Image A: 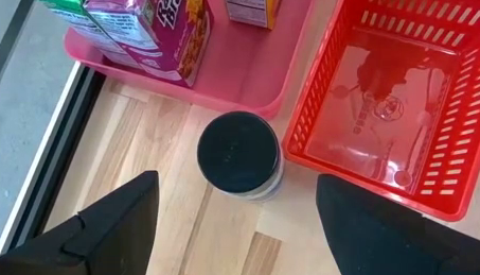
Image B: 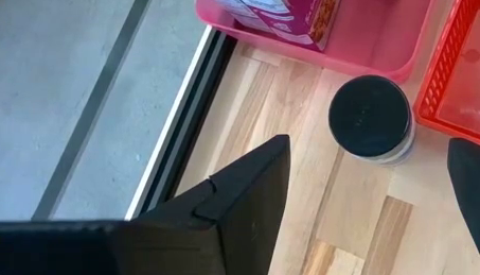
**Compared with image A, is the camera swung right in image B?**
no

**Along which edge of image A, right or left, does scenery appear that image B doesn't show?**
right

